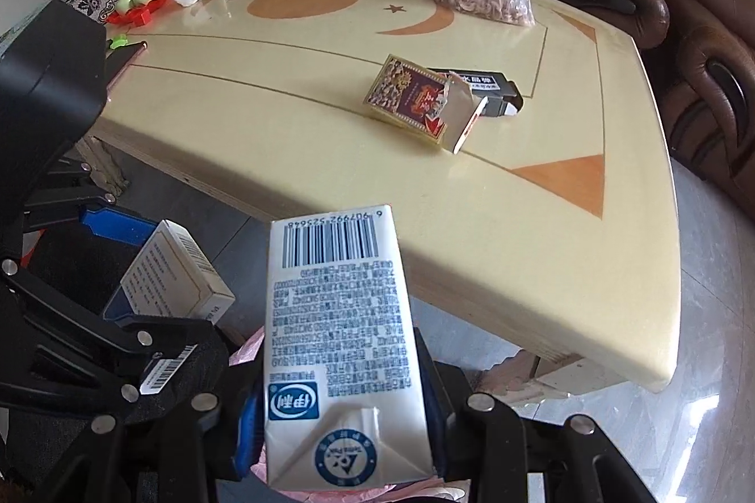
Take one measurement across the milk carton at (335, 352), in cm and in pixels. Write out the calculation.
Real span ~ 3.8 cm
Edge pixels: (264, 362), (414, 341)
Span in the image = sqrt((414 - 264)**2 + (362 - 341)**2) = 151 px
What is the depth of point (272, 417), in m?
0.08
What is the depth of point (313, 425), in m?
0.08
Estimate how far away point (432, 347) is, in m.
0.67
